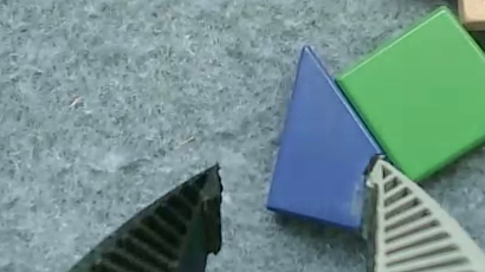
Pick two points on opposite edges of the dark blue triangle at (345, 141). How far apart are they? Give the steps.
Physical span ≈ 2.6 cm
Edges: (284, 127), (382, 150)
Apparent span = √((382 - 284)² + (150 - 127)²) = 101 px
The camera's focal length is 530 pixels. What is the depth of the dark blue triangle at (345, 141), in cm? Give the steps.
Distance = focal length · physical span / apparent span = 530 · 2.6 / 101 = 13.6 cm
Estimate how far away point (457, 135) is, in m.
0.134
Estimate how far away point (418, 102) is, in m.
0.138
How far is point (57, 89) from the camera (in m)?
0.176
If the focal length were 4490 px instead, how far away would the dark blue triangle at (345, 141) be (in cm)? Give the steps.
Distance = focal length · physical span / apparent span = 4490 · 2.6 / 101 = 115.6 cm
